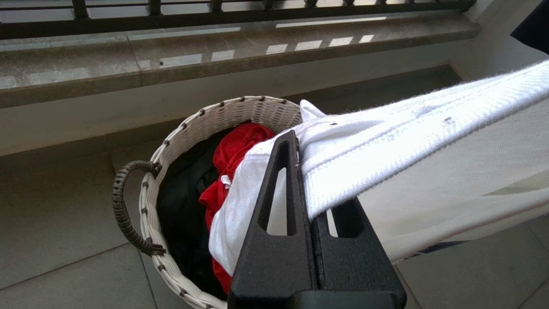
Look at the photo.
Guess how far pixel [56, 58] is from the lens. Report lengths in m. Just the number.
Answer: 0.567
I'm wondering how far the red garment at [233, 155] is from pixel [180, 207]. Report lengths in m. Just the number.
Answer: 0.118
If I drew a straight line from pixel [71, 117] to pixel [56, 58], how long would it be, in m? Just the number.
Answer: 0.120
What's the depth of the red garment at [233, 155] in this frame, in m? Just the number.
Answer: 0.533
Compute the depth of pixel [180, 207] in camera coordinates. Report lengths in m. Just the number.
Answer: 0.490
